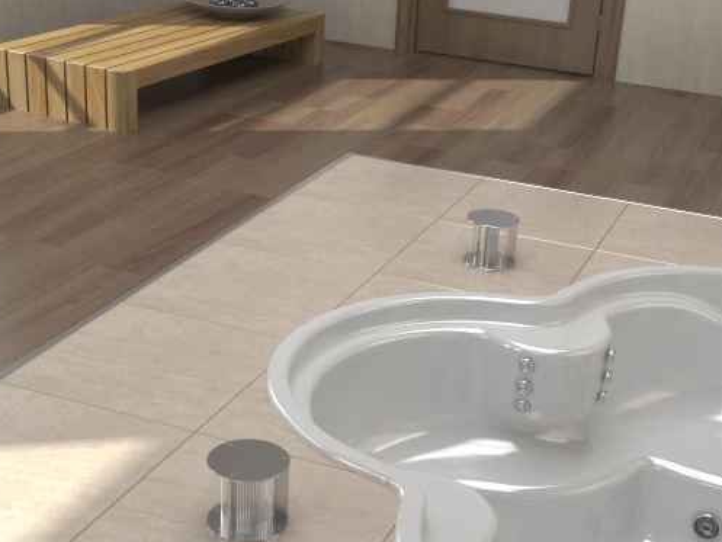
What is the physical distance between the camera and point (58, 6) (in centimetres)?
570

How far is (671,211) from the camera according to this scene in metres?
4.17

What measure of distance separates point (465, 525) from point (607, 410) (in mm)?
1224

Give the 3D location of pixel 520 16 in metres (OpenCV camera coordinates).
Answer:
(0.73, -1.16, 5.94)

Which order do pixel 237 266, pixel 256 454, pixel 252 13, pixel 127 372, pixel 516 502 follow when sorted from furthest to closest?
1. pixel 252 13
2. pixel 237 266
3. pixel 516 502
4. pixel 127 372
5. pixel 256 454

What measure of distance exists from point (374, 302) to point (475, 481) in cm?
53

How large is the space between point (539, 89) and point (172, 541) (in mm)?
3725

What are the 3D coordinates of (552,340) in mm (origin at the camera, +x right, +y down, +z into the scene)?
(494, 180, 3300)

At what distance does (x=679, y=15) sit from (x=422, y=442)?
118 inches

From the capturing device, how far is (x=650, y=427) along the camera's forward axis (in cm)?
361

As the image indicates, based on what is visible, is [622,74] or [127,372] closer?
[127,372]

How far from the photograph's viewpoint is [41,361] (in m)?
2.94

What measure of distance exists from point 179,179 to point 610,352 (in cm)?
160

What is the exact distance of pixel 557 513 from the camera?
130 inches

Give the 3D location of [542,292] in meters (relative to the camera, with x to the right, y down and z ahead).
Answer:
(0.49, 0.06, 3.47)

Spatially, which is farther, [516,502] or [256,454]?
[516,502]

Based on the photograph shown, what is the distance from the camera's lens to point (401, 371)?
3.33 meters

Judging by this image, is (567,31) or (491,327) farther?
(567,31)

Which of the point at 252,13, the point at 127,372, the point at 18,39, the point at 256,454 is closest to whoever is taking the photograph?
the point at 256,454

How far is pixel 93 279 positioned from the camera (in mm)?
3398

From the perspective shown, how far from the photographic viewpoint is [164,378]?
9.48 ft

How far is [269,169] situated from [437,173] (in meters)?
0.57

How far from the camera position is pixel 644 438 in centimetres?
356
